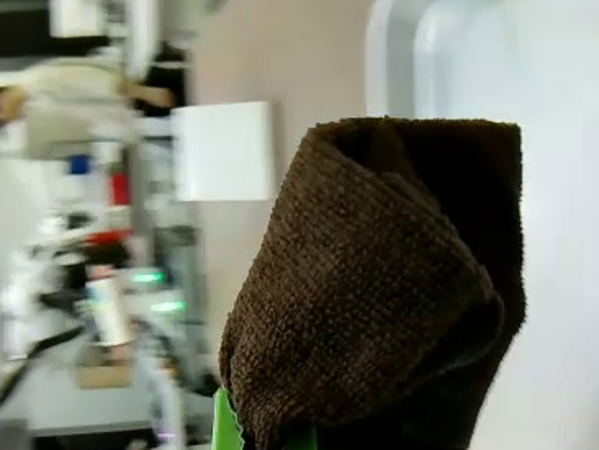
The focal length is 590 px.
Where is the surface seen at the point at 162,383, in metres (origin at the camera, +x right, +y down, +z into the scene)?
(-0.629, 0.739, 2.662)

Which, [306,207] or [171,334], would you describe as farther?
[171,334]

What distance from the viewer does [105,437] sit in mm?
5077

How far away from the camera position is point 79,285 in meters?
1.063

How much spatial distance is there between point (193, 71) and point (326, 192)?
39.92 inches

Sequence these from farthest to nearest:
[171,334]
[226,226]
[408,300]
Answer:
[171,334] > [226,226] > [408,300]

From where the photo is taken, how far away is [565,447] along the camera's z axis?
0.818ft

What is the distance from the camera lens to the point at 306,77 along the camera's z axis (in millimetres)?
543

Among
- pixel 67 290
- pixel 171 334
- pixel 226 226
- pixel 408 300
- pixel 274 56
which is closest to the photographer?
pixel 408 300

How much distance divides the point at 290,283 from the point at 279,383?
20 millimetres

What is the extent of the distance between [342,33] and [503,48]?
0.673 feet

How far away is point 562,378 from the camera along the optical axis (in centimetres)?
25.4

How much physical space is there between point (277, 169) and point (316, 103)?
0.124m

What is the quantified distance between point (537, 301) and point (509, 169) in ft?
0.562

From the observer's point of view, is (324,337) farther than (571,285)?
No

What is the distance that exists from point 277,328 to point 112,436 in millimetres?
5609

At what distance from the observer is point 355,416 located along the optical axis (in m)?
0.112

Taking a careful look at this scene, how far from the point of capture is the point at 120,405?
505.1 cm

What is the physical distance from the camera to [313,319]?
11.2 cm

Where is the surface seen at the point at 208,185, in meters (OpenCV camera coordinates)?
(-0.101, -0.044, 0.665)

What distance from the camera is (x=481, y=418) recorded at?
314mm

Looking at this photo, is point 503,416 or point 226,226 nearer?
point 503,416

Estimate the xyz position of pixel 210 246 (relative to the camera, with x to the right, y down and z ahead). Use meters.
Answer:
(-0.153, 0.036, 1.023)
